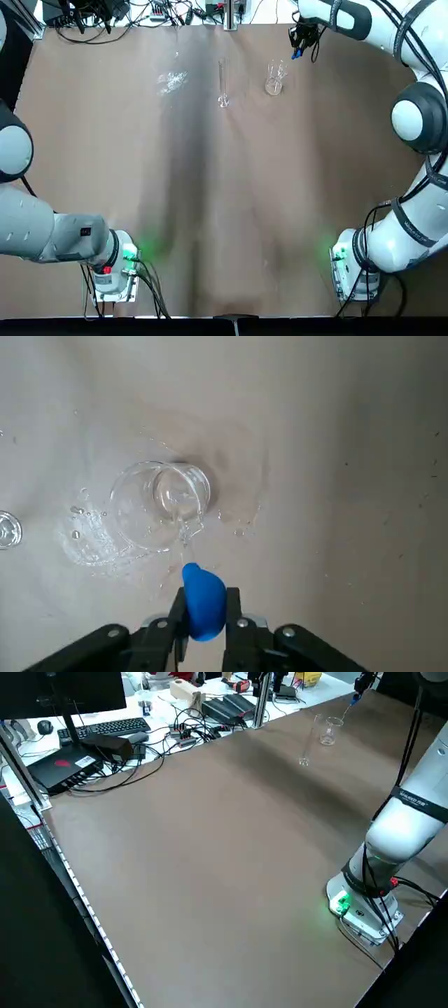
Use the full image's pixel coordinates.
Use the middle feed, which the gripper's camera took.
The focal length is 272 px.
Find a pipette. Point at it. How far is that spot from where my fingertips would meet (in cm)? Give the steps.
Where the fingertips would meet: pixel (210, 600), depth ≈ 15.6 cm
Pipette: pixel (204, 602), depth ≈ 13.1 cm
Ahead = object depth − fingertip depth = 13.1 − 15.6 = -2.5 cm
Right of the fingertips ≈ -0.2 cm
Down from the fingertips ≈ -0.8 cm
Straight-line distance = √(ahead² + right² + down²) = √((-2.5)² + (-0.2)² + (-0.8)²) = 2.6 cm
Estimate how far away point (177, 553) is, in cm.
40.2
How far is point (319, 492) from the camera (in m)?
0.377
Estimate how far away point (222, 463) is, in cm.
37.7
